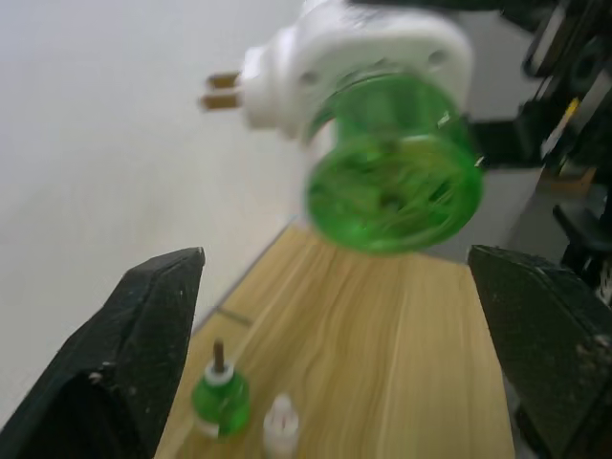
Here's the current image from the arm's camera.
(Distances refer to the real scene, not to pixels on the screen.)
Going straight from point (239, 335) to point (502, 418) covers 24.6 cm.
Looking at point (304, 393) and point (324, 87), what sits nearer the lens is point (324, 87).
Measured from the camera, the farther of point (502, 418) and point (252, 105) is point (502, 418).
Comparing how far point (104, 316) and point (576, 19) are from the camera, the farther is point (576, 19).
